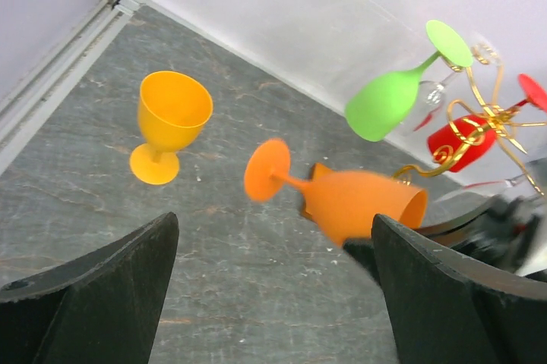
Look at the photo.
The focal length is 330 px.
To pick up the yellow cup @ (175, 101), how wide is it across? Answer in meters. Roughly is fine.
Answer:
Probably around 0.07 m.
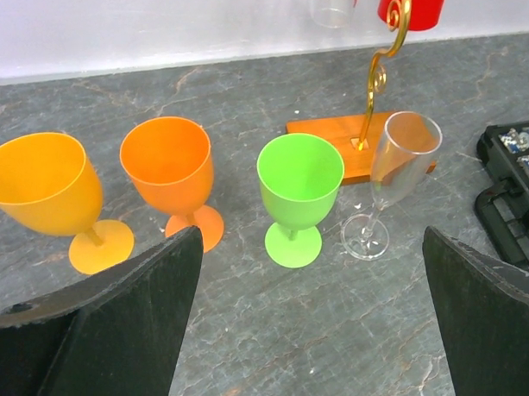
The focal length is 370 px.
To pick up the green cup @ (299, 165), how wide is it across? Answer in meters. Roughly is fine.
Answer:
Probably around 0.07 m.
